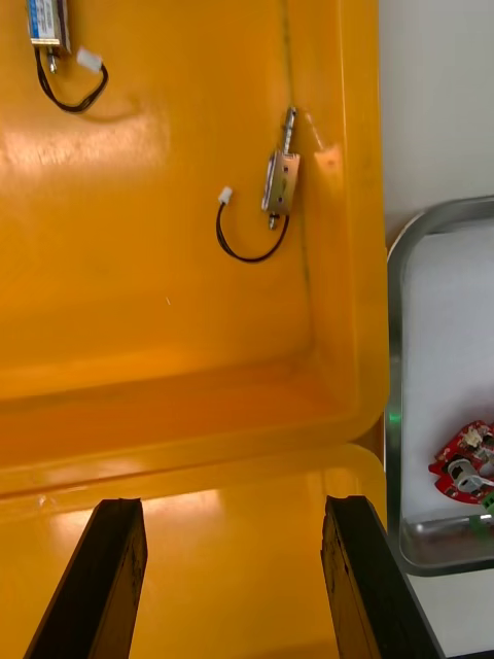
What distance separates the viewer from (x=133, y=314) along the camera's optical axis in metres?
0.240

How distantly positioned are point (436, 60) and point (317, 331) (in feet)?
0.517

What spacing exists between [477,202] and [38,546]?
356 mm

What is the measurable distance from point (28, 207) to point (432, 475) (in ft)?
1.034

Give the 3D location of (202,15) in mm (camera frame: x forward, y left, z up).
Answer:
(196, 17, 149)

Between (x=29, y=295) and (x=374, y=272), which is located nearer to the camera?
(x=374, y=272)

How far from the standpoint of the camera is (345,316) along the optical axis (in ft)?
0.617

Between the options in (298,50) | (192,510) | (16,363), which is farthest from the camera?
(192,510)

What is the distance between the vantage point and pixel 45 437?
21.3 centimetres

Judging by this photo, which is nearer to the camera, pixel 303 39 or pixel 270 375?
pixel 303 39

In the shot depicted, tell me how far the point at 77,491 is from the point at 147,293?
0.110m

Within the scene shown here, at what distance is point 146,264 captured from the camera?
23.1 centimetres

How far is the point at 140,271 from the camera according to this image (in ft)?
0.762

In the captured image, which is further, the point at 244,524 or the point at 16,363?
the point at 244,524

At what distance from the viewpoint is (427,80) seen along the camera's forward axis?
21.2 cm

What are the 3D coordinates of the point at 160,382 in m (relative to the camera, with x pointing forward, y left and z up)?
(0.250, 0.048, -0.039)

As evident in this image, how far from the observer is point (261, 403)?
21.4cm

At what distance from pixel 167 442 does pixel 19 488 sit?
77mm

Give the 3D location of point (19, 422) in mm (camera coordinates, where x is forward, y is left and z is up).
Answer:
(232, 126, -60)

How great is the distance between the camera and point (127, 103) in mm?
206

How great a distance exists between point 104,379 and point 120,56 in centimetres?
17.8

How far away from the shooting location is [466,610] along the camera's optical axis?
335 millimetres

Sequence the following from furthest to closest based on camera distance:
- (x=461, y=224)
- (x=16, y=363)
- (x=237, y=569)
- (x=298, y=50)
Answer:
(x=237, y=569)
(x=16, y=363)
(x=461, y=224)
(x=298, y=50)
